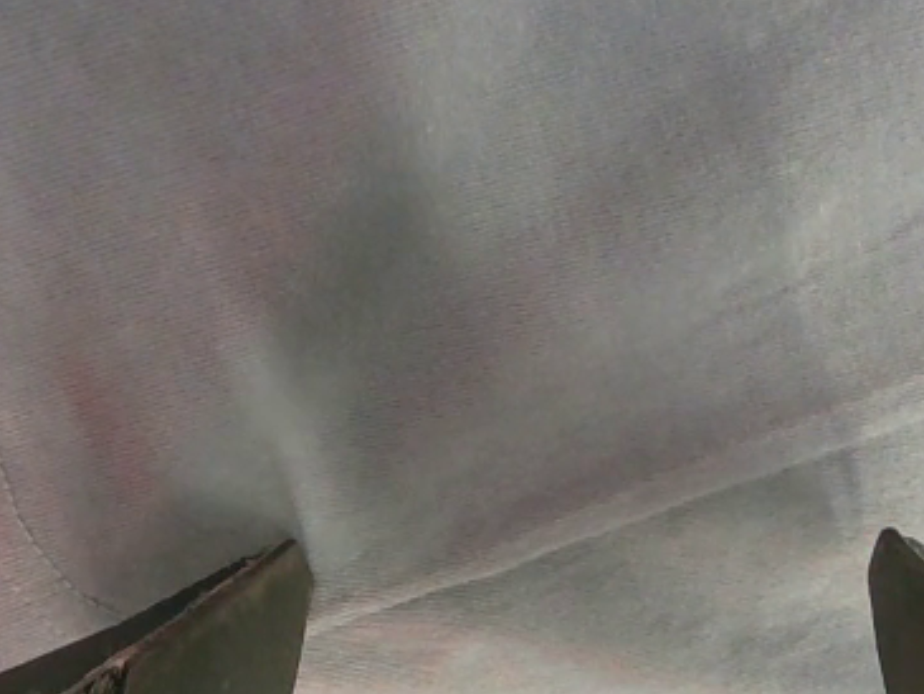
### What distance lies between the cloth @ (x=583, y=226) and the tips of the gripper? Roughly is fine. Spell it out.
Five centimetres

